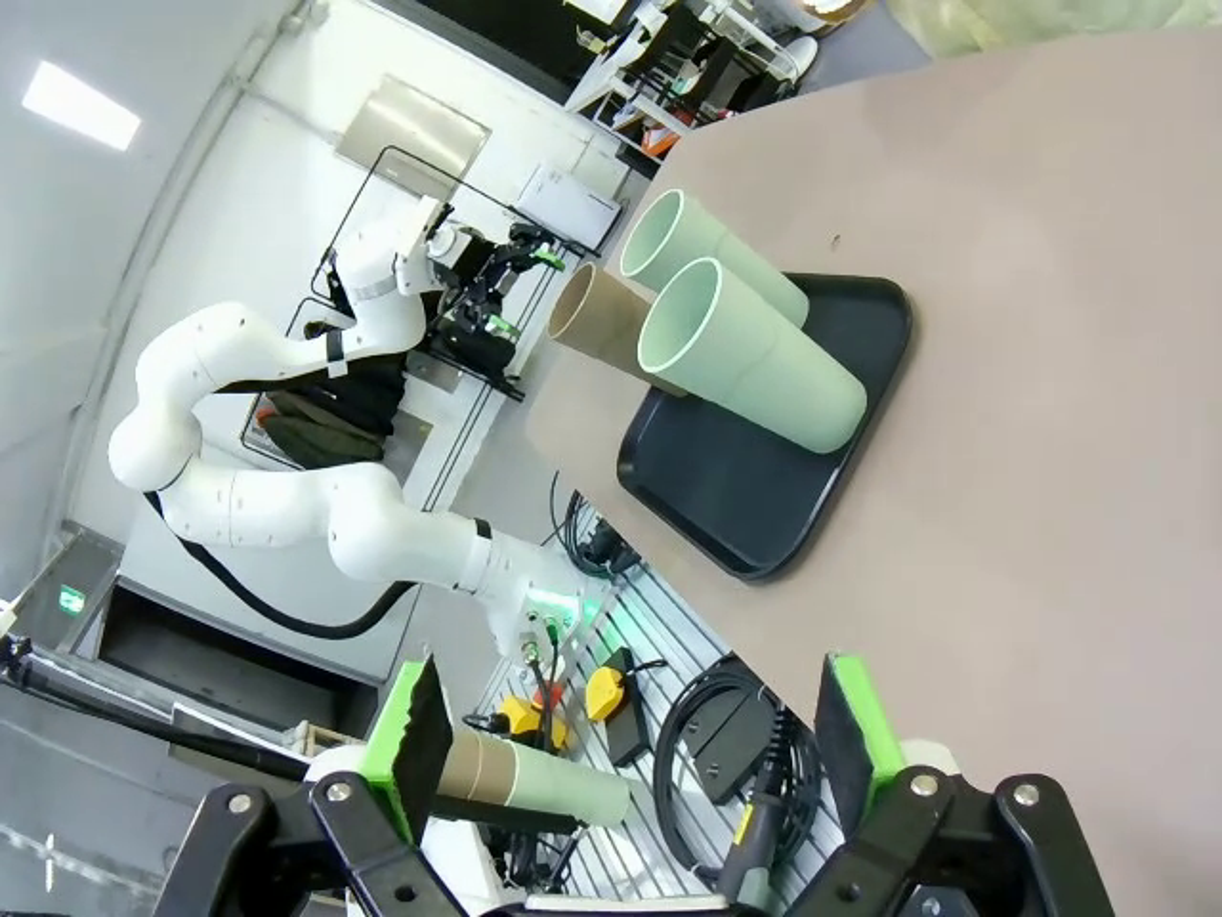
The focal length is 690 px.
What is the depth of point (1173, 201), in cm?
30.8
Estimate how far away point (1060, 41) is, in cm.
42.3
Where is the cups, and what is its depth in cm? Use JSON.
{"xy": [755, 373], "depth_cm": 44.1}
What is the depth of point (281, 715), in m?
4.677
